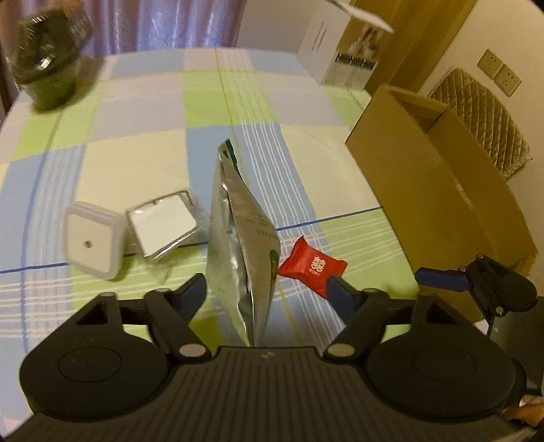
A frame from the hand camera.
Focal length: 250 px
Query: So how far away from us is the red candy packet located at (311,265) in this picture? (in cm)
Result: 25.6 cm.
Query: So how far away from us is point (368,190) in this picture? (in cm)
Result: 36.5 cm.
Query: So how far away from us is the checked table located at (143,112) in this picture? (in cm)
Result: 32.8 cm.
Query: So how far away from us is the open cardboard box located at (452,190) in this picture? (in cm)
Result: 23.2 cm.
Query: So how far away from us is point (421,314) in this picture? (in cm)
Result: 7.1 cm.
